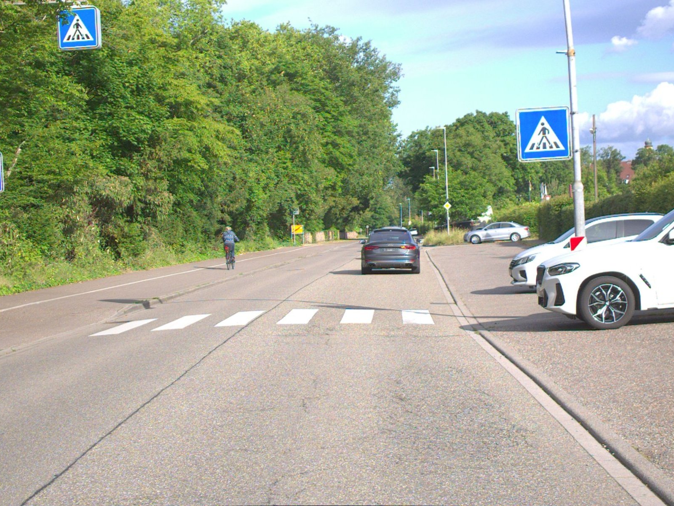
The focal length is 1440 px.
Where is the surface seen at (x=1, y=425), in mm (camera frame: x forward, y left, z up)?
(12542, 2924, -1487)

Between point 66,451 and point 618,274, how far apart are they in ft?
36.0

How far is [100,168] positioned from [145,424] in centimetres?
3636

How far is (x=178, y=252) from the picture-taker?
62769mm

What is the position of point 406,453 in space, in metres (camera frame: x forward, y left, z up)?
(10.11, -0.48, -1.40)

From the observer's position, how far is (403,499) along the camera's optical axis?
838 centimetres

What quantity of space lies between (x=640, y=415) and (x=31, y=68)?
34.3 m

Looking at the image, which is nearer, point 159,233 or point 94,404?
point 94,404

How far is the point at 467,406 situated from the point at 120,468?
13.3 feet

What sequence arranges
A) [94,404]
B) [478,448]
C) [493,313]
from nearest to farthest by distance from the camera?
[478,448], [94,404], [493,313]

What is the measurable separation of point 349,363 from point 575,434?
6219 millimetres

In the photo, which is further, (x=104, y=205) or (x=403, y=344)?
(x=104, y=205)

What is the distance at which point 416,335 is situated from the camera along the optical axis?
70.7 feet

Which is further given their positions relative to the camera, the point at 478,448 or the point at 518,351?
the point at 518,351

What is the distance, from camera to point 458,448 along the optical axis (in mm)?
10485

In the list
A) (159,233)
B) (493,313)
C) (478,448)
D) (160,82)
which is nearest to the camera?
(478,448)

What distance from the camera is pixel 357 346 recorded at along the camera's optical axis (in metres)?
19.4

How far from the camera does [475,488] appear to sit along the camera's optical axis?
8.78 m

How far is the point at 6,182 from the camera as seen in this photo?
28.7 meters

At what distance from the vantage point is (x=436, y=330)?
22.5 m

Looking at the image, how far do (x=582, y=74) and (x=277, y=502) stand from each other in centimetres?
5403

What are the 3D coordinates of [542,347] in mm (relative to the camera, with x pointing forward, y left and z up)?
(18507, -2632, -1195)

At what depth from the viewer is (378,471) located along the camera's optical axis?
9.40 meters
